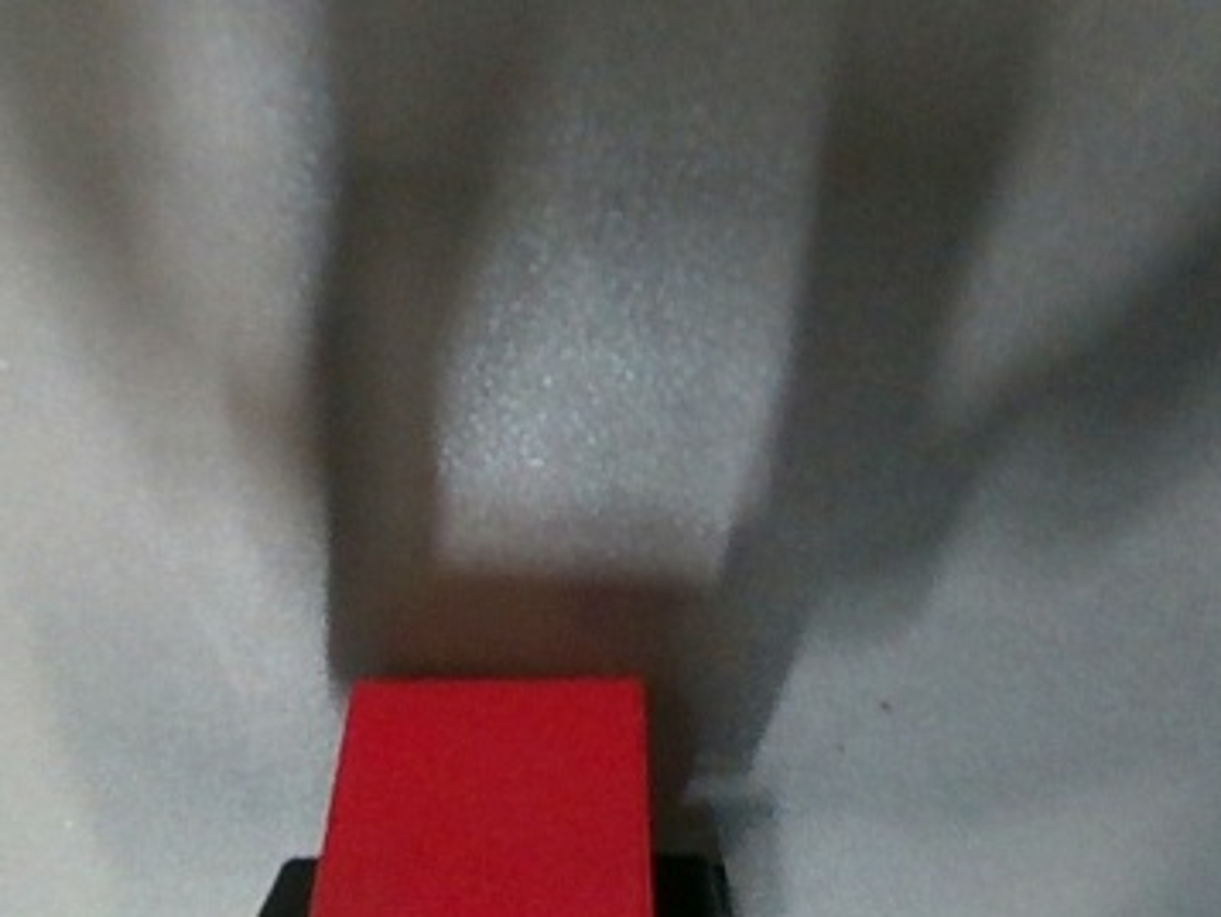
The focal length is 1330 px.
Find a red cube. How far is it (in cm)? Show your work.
Pixel: (490, 867)
Endpoints: (312, 893), (651, 893)
Span in pixels = 651 - 312 = 339 px
Actual span: about 3.4 cm
Distance = focal length * actual span / span in pixels = 1330 * 3.4 / 339 = 13.3 cm
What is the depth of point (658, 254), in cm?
12.4
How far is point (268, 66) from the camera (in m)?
0.12
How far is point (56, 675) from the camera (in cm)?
17.1
